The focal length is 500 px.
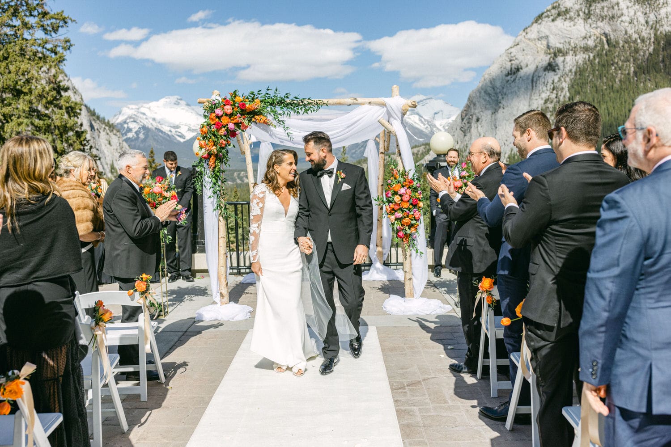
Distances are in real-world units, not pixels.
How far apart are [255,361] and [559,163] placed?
11.4ft

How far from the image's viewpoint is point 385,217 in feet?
30.8

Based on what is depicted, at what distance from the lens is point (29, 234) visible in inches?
104

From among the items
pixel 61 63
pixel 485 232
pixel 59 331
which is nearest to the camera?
pixel 59 331

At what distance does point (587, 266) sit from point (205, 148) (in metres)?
5.37

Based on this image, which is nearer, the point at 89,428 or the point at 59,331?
the point at 59,331

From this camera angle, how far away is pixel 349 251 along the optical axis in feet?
16.1

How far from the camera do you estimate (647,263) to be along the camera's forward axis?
71.7 inches

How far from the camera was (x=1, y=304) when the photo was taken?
2623mm

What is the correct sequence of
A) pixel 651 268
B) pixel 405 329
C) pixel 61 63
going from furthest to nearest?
pixel 61 63
pixel 405 329
pixel 651 268

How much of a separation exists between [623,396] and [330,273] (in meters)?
3.35

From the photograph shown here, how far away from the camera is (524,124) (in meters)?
3.53

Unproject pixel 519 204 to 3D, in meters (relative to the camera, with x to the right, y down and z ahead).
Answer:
(1.31, -0.14, 3.55)

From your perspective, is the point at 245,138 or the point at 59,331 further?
the point at 245,138

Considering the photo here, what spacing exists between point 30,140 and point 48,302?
89 centimetres

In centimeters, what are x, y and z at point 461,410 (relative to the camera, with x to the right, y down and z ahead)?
(103, 153, 407)

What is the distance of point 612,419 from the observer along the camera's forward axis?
1979mm

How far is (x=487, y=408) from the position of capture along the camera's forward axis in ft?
13.0

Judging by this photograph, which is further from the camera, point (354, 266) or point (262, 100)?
point (262, 100)

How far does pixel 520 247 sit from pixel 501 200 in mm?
361

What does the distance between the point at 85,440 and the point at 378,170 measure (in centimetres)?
726

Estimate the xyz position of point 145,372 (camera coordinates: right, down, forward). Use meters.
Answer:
(-1.64, 1.28, 4.30)

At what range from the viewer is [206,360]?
5.41 meters
